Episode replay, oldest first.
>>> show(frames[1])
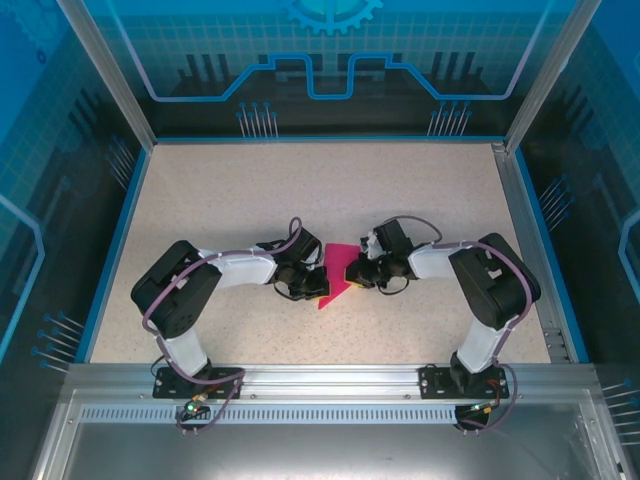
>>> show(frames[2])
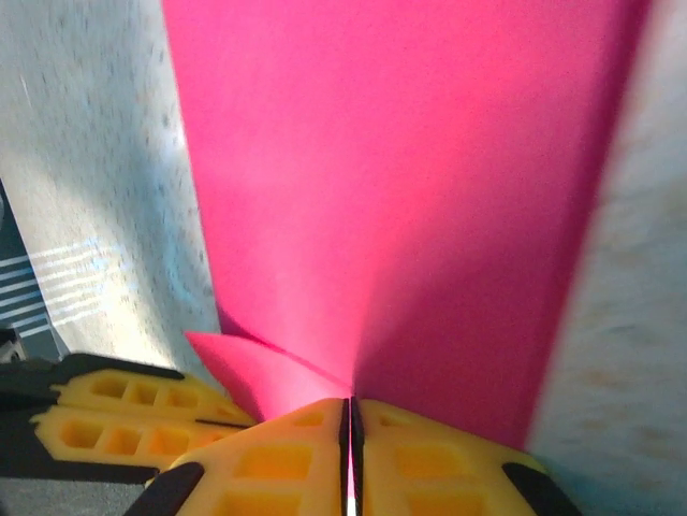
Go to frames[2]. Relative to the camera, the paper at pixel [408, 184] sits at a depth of 66 millimetres.
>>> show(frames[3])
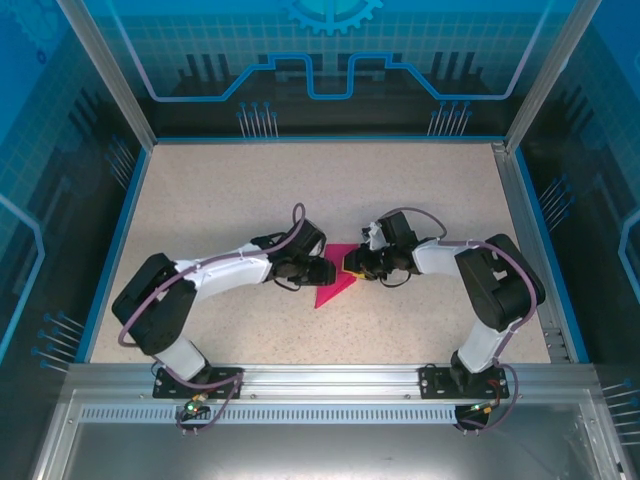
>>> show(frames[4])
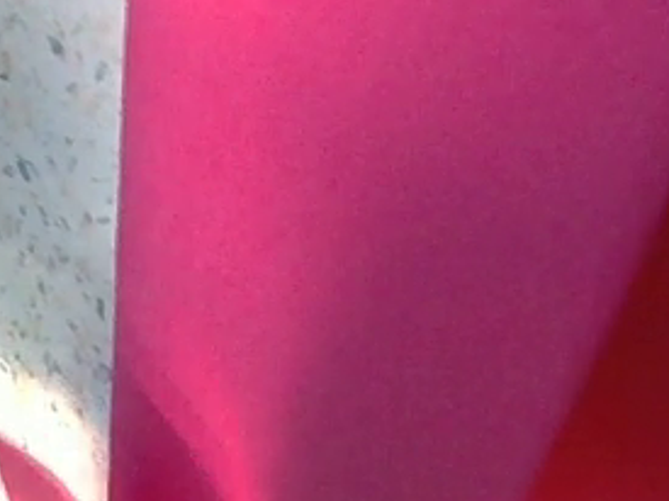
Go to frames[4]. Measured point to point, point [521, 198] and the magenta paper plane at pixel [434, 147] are 10 millimetres apart.
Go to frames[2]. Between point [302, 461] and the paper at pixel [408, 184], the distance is 48 millimetres.
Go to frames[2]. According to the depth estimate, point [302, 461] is 69 millimetres from the camera.
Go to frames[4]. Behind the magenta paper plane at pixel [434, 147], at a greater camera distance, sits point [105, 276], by 63 millimetres.
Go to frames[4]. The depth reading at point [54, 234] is 159 millimetres.
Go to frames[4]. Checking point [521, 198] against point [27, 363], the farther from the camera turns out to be point [27, 363].
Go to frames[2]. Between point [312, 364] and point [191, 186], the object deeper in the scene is point [191, 186].
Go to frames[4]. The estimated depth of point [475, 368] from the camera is 85 millimetres.
